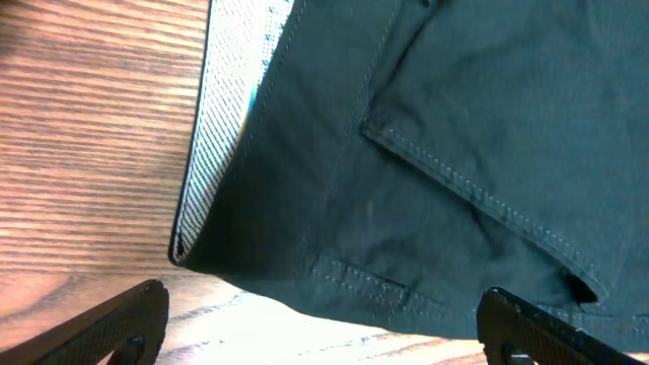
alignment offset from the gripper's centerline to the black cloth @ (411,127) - right by 3.6 cm, up by 3.3 cm
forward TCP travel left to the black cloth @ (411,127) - 6.4 cm
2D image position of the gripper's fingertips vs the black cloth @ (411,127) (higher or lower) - lower
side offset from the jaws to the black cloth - right by 3.6 cm
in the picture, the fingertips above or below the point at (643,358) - above
